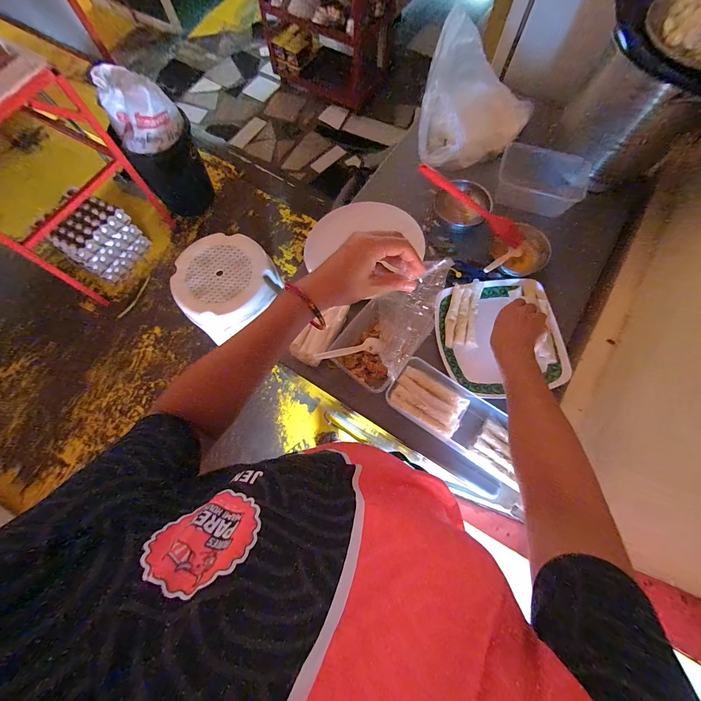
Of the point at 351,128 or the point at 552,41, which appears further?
the point at 351,128

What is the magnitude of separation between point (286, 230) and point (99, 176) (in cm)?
82.0

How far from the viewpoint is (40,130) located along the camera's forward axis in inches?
74.72

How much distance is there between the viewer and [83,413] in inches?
55.00

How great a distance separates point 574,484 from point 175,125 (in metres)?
1.771

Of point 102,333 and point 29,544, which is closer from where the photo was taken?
point 29,544

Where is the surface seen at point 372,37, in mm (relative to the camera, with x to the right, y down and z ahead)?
(121, -1692, 1686)

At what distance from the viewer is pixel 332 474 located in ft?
0.941

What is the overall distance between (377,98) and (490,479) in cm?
228.9

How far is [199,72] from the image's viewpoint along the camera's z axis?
207.9 cm

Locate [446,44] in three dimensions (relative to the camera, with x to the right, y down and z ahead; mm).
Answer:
(174, -556, 567)

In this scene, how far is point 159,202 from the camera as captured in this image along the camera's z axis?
1.564 meters

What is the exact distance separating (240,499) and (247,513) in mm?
18

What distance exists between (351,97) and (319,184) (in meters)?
0.564

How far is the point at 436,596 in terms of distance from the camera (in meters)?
0.202

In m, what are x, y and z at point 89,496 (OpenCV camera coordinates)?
(-0.188, 0.105, 0.225)

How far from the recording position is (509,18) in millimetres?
789

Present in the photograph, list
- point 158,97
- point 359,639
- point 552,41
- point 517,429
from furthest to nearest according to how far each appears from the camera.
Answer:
1. point 158,97
2. point 552,41
3. point 517,429
4. point 359,639

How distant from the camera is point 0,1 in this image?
1277mm

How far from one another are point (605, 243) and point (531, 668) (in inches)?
30.64

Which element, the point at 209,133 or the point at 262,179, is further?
the point at 209,133

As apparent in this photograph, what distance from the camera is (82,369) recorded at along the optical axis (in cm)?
161.9

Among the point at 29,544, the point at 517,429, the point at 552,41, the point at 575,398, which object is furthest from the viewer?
the point at 552,41
